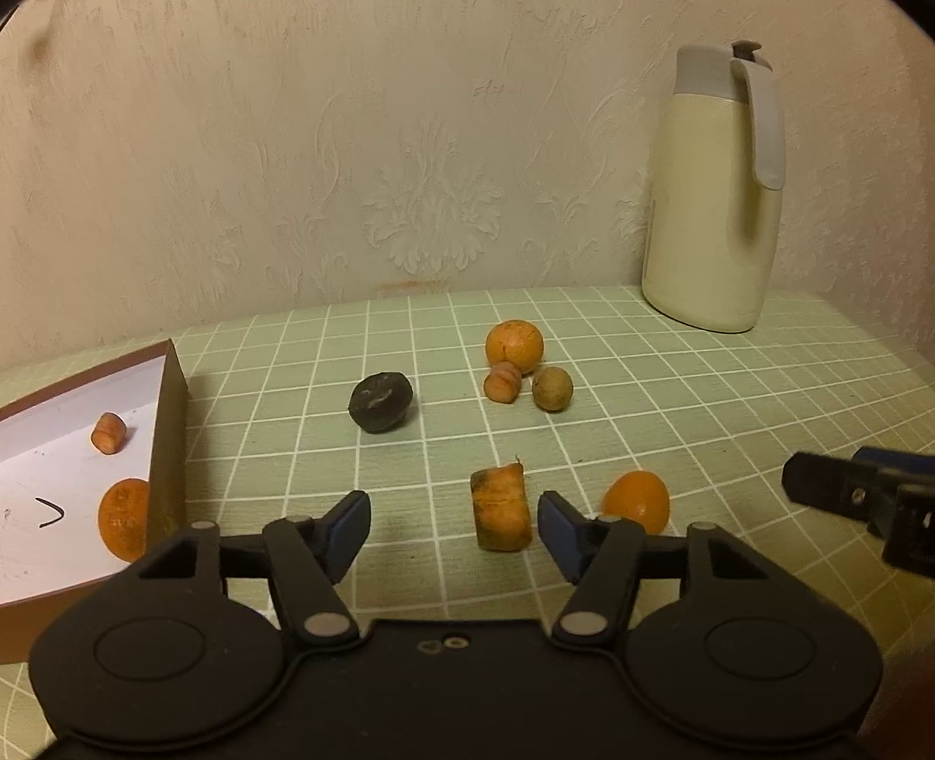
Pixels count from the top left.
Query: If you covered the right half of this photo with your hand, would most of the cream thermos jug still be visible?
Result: no
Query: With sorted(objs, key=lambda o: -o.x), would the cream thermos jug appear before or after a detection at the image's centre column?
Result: before
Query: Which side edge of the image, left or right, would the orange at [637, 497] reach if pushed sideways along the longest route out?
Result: left
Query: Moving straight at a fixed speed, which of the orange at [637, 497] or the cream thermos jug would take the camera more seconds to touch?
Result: the cream thermos jug
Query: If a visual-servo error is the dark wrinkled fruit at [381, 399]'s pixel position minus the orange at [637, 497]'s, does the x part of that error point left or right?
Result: left
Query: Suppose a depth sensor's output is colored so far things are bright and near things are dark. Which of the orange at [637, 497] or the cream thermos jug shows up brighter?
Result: the cream thermos jug
